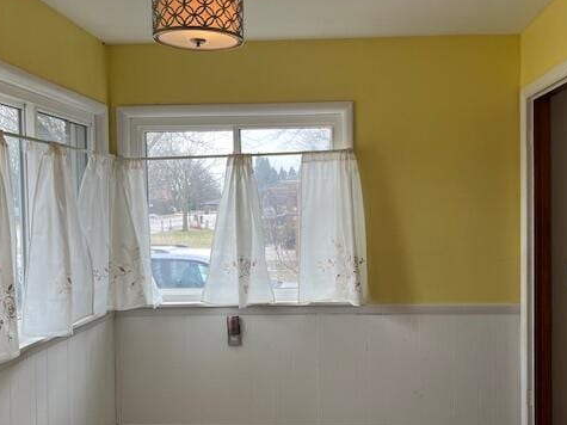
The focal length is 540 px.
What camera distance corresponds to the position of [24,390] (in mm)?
2396

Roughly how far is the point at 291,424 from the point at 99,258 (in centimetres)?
147

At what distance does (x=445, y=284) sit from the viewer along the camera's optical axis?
10.0 feet

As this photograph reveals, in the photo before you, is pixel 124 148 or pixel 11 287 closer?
pixel 11 287

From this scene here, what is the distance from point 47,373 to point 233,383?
1066mm

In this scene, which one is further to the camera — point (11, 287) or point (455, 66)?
point (455, 66)

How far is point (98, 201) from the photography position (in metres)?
2.97

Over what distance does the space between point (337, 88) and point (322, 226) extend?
0.80 meters

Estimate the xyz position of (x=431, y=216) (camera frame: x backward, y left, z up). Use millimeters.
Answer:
(-3050, -856, -24)

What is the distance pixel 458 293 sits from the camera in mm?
3046

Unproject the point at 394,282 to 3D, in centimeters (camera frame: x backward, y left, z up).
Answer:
(-308, -65, -41)

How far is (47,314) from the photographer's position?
8.00 feet

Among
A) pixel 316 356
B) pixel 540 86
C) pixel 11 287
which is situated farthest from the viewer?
pixel 316 356

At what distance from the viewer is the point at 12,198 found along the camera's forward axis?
2.24 meters

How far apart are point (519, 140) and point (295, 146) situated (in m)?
1.29

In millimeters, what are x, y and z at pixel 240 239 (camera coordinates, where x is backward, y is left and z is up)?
(-3056, 241, -153)

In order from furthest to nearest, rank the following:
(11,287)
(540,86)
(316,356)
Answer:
(316,356) > (540,86) > (11,287)

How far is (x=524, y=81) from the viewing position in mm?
2922

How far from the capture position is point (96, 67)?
3109 millimetres

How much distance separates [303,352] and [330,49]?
1778 mm

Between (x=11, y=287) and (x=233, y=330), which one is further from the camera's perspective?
(x=233, y=330)

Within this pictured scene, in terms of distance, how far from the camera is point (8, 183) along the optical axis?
85.2 inches

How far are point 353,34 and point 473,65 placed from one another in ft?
2.32
